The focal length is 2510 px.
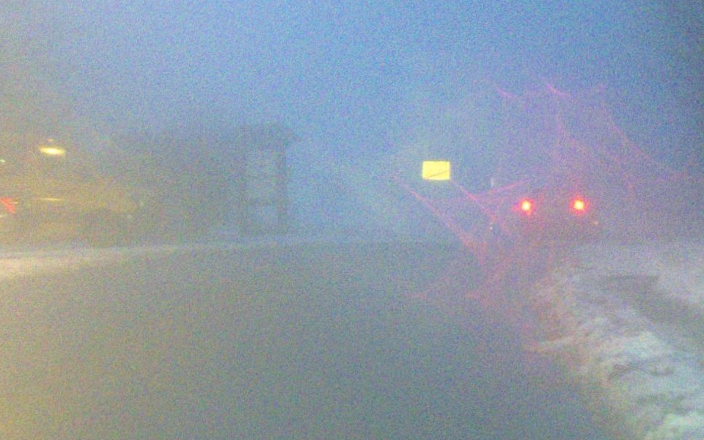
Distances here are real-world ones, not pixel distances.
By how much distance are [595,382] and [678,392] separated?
8.10ft

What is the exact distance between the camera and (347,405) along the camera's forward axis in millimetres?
15047

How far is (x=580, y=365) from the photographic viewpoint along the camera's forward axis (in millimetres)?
18075

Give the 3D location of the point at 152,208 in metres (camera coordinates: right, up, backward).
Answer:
(-3.86, 0.22, -48.46)

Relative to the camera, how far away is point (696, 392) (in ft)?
47.1

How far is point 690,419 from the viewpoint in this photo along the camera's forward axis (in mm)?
13112

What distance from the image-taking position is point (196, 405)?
581 inches

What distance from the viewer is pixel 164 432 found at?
44.7 ft

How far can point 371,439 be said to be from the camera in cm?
1336

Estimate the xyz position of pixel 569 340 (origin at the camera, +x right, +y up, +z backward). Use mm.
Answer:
(1673, -920, -19505)

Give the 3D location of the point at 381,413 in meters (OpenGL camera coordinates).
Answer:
(0.17, -1.12, -14.75)

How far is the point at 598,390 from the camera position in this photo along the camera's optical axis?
16154mm

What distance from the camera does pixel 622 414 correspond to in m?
14.5

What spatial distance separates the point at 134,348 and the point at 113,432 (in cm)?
589
